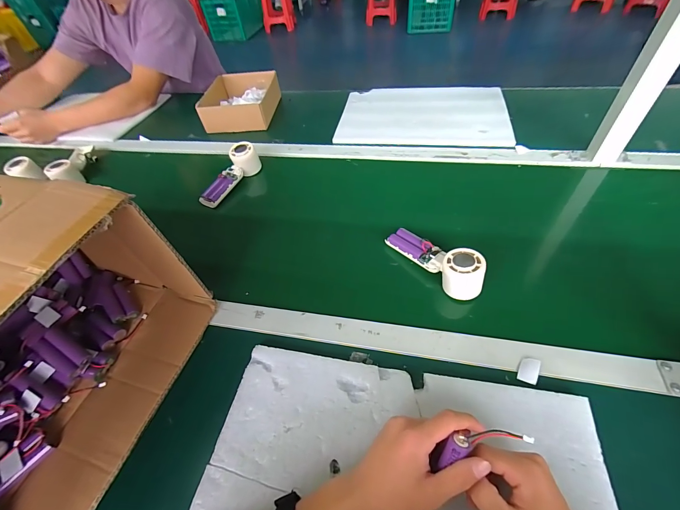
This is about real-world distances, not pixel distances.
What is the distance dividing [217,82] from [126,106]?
308 mm

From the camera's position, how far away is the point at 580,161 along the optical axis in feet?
2.036

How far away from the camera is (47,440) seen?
374 millimetres

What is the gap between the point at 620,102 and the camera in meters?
0.544

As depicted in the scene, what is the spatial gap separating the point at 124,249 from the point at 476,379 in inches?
21.49

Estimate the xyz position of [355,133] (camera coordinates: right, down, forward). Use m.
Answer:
(0.038, -0.296, 0.767)

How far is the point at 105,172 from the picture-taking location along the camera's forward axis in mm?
802

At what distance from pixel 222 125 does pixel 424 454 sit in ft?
2.760

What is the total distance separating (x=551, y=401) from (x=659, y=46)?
1.780ft

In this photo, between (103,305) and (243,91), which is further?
(243,91)

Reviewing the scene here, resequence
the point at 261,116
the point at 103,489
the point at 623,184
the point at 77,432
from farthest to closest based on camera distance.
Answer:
the point at 261,116, the point at 623,184, the point at 77,432, the point at 103,489

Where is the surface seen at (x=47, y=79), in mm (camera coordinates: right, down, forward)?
(-966, -578, 1036)

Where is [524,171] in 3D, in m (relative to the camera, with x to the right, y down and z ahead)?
(0.376, -0.170, 0.641)

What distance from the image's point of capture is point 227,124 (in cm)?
81.8

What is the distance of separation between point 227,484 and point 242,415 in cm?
6.6

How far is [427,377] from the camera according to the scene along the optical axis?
1.274ft

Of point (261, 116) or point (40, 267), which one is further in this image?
point (261, 116)

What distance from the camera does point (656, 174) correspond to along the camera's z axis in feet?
1.858

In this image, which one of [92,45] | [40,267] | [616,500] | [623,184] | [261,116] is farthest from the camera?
[92,45]

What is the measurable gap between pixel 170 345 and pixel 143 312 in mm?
89

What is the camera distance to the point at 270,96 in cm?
84.7

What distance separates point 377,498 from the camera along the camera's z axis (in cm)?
26.6

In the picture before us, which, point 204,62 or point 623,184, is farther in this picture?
point 204,62
